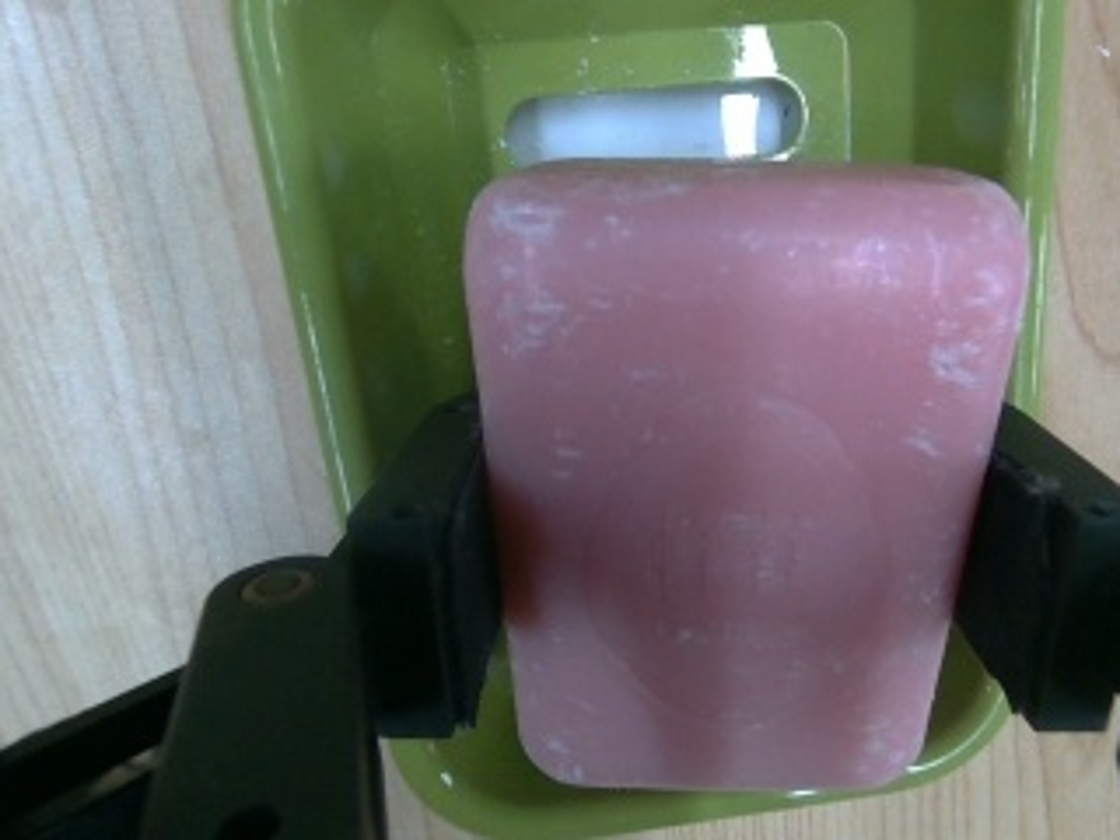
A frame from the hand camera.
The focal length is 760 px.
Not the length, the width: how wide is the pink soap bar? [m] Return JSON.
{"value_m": 0.043}
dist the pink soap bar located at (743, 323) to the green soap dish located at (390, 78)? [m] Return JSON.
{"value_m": 0.066}
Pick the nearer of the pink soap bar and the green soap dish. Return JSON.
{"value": "pink soap bar"}
